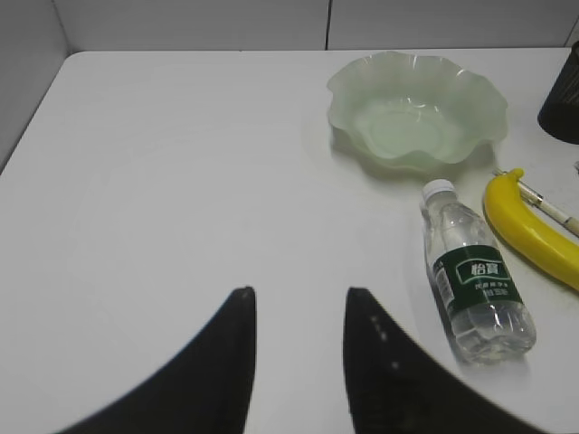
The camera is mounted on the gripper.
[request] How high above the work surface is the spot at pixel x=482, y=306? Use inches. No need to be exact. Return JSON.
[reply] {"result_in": 2}
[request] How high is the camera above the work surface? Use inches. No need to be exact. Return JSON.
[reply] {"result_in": 14}
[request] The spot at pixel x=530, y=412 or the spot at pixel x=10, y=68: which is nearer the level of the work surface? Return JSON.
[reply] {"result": "spot at pixel x=530, y=412"}
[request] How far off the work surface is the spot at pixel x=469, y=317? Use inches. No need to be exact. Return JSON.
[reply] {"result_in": 2}
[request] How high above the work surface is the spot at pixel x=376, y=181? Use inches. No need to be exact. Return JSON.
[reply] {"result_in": 0}
